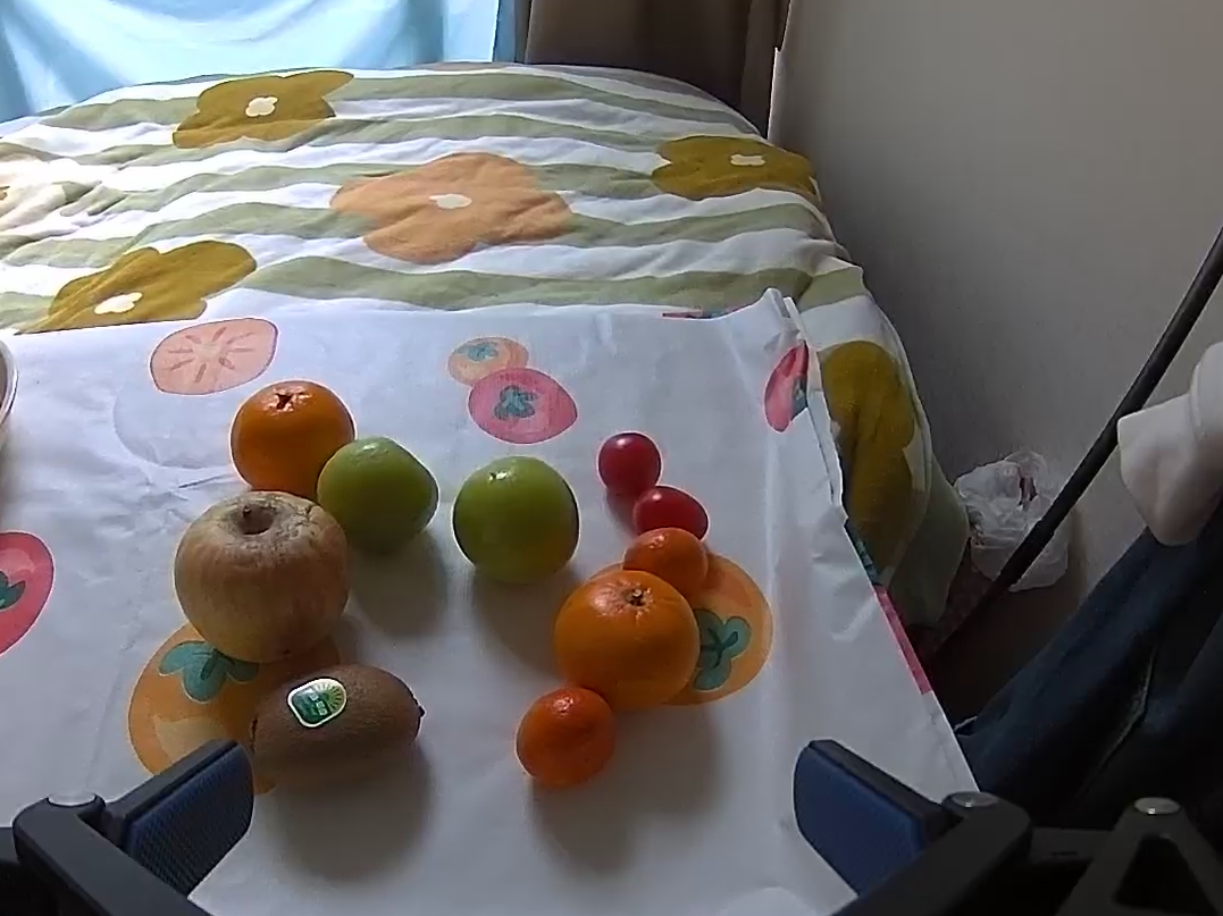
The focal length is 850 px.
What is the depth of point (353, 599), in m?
0.369
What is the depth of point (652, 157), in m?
1.058
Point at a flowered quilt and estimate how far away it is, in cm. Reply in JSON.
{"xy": [477, 184], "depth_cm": 98.5}
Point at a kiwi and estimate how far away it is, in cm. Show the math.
Pixel: (337, 722)
Endpoints: (319, 671), (349, 778)
Span in pixels = √((349 - 319)² + (778 - 671)²) = 111 px
Real span ≈ 4.0 cm
Distance from the camera = focal length × real span / span in pixels = 850 × 4.0 / 111 = 30.6 cm
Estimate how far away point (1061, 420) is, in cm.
76.5
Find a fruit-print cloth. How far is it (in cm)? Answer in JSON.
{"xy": [438, 866], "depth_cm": 29.2}
